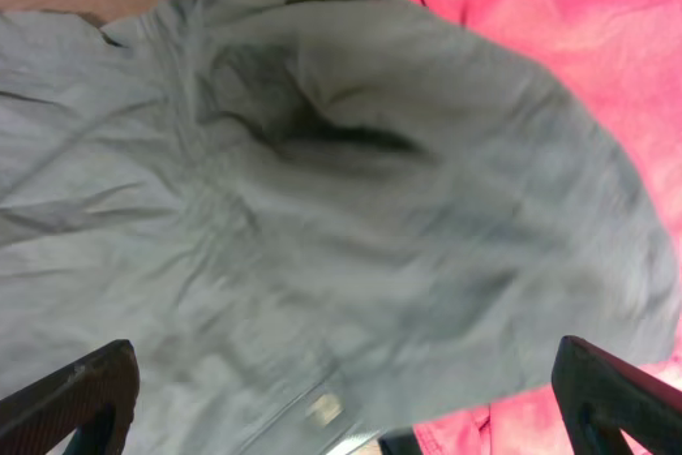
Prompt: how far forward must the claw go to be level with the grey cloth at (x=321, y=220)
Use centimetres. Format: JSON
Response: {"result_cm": 20.6}

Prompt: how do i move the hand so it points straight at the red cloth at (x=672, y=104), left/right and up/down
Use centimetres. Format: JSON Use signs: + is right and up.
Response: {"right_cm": 24.3, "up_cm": 1.9}

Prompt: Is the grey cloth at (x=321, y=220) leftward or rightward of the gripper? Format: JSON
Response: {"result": "left"}

